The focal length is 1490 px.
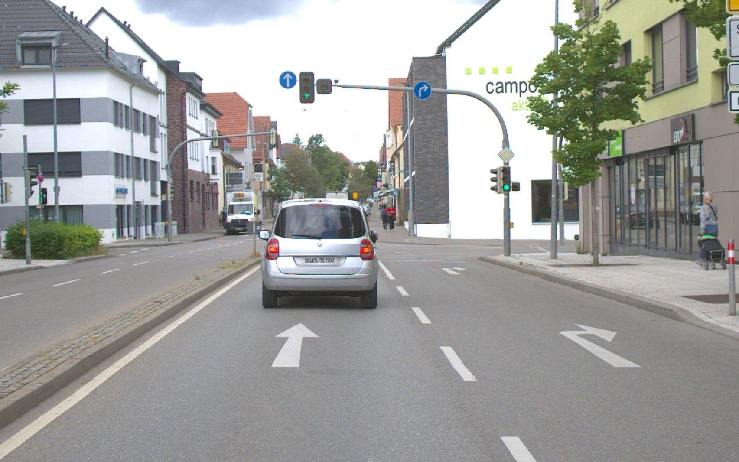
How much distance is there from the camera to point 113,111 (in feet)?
254

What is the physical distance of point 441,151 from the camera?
7839cm

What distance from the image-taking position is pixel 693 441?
9.92 m

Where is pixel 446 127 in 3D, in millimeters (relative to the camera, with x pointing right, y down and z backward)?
(4070, -5441, -78416)

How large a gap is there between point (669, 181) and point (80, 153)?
4309 cm

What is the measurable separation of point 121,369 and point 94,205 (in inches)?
2557

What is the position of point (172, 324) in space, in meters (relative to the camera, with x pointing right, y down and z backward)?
(-2.42, 1.15, -18.29)

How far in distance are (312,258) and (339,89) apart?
28852 millimetres

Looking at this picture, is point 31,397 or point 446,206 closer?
point 31,397

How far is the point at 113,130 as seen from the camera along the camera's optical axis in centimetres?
7737

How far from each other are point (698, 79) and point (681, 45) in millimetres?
2060

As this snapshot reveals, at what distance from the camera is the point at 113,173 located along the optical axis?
3046 inches

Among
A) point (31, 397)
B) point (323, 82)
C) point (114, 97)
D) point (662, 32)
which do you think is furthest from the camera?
point (114, 97)

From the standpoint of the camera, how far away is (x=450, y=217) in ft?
257

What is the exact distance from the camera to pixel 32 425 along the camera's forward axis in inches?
397

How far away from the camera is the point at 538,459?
355 inches

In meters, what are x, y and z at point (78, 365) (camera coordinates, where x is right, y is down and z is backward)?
(-2.53, 1.16, -12.88)

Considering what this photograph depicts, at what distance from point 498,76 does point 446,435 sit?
227 feet

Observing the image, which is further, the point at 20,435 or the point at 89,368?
the point at 89,368

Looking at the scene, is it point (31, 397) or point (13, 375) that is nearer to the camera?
point (31, 397)

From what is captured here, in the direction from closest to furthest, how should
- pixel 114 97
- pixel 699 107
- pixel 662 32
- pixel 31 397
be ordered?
pixel 31 397, pixel 699 107, pixel 662 32, pixel 114 97

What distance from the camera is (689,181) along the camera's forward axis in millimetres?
38133

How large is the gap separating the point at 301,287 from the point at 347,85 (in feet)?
96.1
